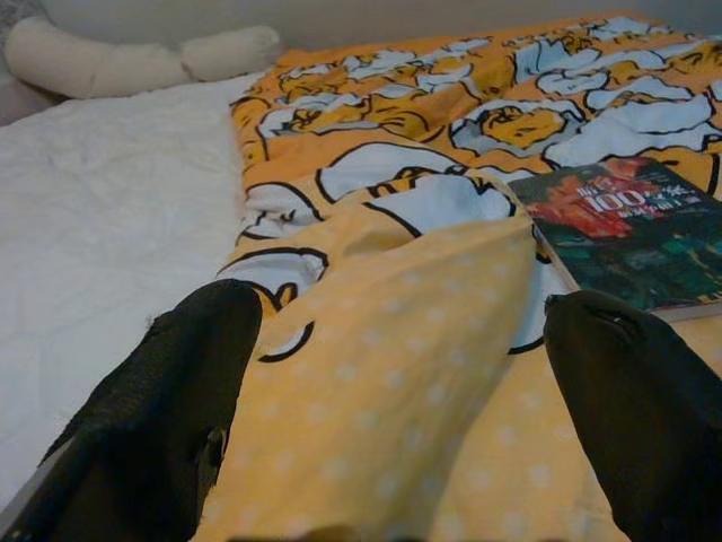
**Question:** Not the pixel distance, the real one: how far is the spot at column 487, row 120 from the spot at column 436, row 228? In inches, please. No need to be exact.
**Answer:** My estimate is 14 in.

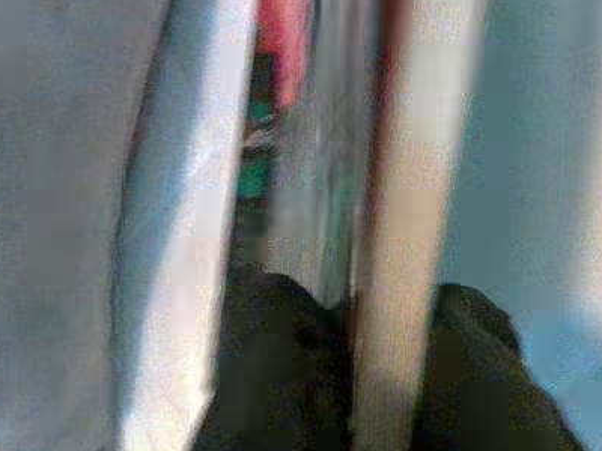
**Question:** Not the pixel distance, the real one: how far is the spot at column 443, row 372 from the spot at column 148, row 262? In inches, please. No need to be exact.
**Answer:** My estimate is 8 in.

